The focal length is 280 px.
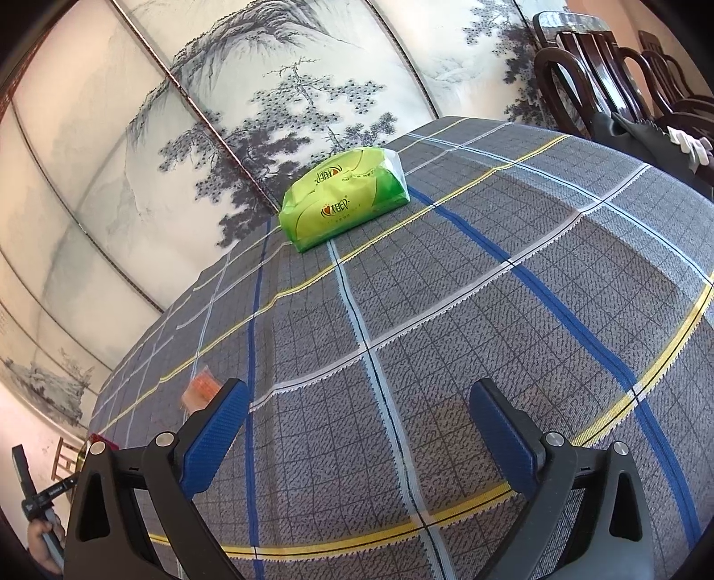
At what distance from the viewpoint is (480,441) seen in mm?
99

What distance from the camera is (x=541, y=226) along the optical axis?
0.15 meters

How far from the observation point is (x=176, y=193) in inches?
20.85

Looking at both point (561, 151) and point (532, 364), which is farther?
point (561, 151)

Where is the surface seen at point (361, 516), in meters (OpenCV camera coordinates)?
(0.001, 0.099, 0.098)

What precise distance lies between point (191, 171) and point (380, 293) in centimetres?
60.0

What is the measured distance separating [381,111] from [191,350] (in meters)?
0.66

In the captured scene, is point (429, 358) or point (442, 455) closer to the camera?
point (442, 455)

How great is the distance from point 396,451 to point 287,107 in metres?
0.66

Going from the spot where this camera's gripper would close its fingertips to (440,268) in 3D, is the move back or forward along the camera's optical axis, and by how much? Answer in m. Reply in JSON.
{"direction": "forward", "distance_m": 0.051}

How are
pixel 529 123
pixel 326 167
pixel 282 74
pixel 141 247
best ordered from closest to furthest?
pixel 326 167 → pixel 282 74 → pixel 141 247 → pixel 529 123

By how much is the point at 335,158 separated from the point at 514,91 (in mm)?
762

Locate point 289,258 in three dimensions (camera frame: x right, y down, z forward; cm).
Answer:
(-8.1, -5.1, 31.4)

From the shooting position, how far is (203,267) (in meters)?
0.67

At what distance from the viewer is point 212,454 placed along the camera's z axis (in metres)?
0.07

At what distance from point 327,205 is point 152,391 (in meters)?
0.36

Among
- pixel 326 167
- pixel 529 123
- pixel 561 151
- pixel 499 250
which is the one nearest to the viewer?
pixel 499 250

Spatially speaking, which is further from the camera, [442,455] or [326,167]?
[326,167]

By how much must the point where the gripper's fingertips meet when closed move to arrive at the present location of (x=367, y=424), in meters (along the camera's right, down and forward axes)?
(0.004, 0.028, 0.004)

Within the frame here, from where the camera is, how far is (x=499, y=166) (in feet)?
0.75

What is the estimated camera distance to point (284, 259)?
1.043ft

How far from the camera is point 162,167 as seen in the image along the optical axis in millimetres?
478

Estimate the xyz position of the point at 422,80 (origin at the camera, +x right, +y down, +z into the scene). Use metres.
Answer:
(0.169, -0.579, 0.532)

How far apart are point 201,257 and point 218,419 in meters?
0.70

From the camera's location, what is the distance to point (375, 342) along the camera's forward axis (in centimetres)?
16.8

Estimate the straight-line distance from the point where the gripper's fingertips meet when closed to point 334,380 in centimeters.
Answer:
4.0

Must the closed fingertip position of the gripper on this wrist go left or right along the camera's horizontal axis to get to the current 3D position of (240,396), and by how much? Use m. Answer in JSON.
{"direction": "left", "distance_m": 0.048}
